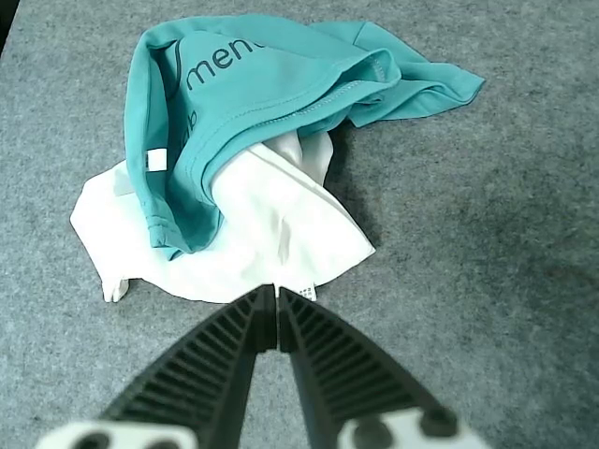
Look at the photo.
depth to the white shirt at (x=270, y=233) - 10.4 inches.
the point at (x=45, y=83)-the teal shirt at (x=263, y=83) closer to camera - The teal shirt at (x=263, y=83).
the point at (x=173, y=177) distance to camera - 11.1 inches.
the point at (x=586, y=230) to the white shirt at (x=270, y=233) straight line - 7.9 inches.
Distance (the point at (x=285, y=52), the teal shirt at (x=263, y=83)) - 1.3 inches.
